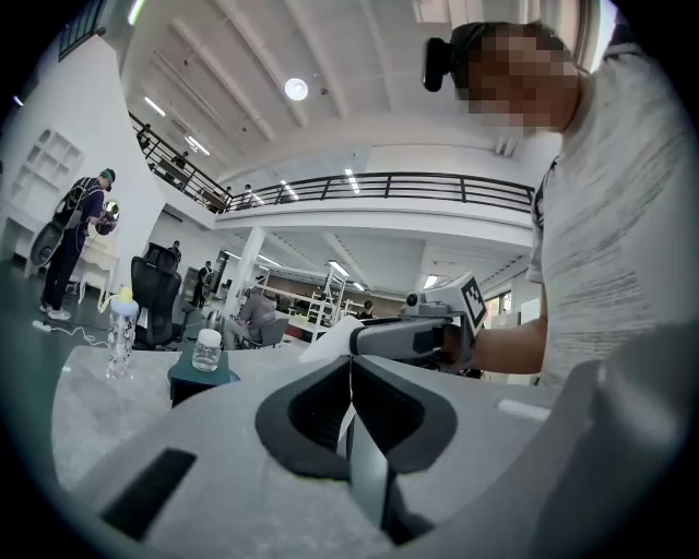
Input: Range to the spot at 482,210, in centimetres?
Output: 193
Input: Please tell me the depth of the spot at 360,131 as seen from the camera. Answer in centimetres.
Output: 328
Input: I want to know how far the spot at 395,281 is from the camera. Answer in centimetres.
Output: 511
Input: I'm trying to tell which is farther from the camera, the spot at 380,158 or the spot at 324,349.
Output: spot at 380,158
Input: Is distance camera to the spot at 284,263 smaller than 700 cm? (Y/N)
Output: Y
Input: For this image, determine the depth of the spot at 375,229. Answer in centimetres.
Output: 244
